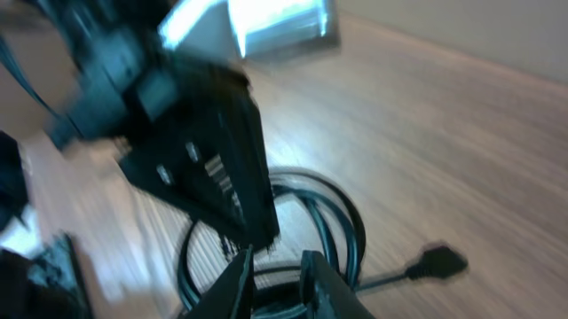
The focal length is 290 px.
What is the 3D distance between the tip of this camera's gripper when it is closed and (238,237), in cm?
5.8

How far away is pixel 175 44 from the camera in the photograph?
0.396ft

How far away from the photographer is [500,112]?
428 mm

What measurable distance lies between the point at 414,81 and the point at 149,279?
54.0cm

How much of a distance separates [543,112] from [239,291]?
1.728ft

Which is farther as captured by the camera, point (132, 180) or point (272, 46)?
point (132, 180)

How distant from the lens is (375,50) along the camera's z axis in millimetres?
582

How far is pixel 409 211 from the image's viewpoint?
1.246 ft

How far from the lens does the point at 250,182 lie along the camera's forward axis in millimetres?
137

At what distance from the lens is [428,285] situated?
32.7 cm

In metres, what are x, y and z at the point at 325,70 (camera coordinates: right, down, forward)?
(0.090, -0.180, 0.586)

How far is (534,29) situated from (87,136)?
22.23 inches

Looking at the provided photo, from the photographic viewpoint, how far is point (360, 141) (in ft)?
1.519

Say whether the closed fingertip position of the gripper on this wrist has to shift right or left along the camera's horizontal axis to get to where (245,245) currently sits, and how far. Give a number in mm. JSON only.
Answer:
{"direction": "left", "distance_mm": 18}

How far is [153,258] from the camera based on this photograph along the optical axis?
1.445ft

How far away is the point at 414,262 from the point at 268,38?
1.082 ft

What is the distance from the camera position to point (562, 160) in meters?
0.367

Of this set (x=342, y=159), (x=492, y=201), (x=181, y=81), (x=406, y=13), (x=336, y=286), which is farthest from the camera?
(x=406, y=13)

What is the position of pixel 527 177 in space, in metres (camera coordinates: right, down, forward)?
(0.316, 0.024, 0.365)

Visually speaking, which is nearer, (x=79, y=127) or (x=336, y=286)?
(x=336, y=286)

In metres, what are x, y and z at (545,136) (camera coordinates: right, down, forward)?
(0.361, -0.030, 0.389)

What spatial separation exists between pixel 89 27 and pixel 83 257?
0.481m

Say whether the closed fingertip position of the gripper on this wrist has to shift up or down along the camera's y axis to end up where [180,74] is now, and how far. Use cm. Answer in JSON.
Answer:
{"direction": "up", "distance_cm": 6.7}

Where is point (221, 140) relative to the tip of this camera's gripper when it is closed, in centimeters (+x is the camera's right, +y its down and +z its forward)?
(-2.7, -4.3, 3.5)

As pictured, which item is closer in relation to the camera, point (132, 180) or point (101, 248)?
point (132, 180)

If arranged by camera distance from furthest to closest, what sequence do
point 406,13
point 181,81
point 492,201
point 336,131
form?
point 406,13 > point 336,131 > point 492,201 > point 181,81

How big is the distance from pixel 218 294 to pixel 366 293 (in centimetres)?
32.3
